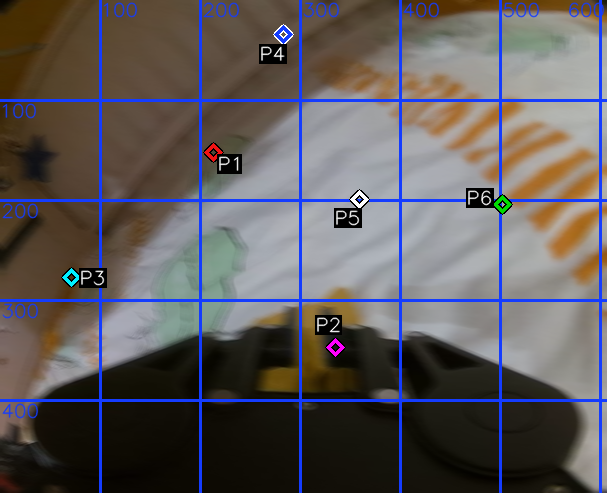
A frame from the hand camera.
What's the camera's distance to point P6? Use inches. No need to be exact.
6 inches
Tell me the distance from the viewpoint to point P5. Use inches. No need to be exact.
10 inches
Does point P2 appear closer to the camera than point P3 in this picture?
yes
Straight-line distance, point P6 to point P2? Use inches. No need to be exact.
6 inches
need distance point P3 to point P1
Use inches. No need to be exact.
33 inches
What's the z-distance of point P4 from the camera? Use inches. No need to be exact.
29 inches
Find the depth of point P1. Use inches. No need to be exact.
32 inches
